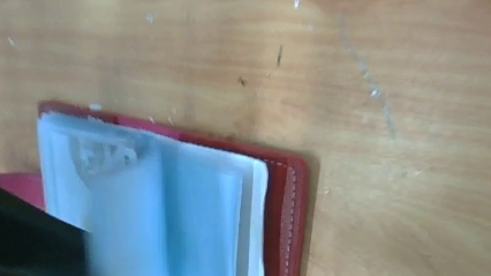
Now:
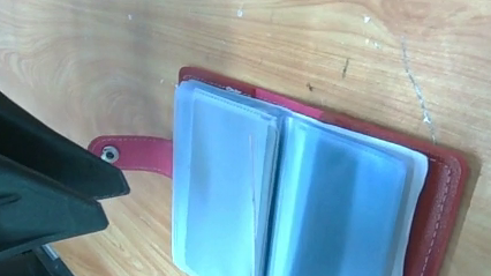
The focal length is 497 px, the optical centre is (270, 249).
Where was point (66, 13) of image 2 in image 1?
out of view
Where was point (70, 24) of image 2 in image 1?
out of view
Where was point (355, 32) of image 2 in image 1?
[286, 19]
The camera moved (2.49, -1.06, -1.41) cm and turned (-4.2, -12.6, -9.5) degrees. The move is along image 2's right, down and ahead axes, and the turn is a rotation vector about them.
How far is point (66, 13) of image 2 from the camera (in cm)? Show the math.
Match in image 1: out of view, so can't triangulate
Depth by eye ≈ 35.2 cm
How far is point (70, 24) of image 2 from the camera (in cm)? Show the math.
Match in image 1: out of view, so can't triangulate
Depth by eye ≈ 34.8 cm
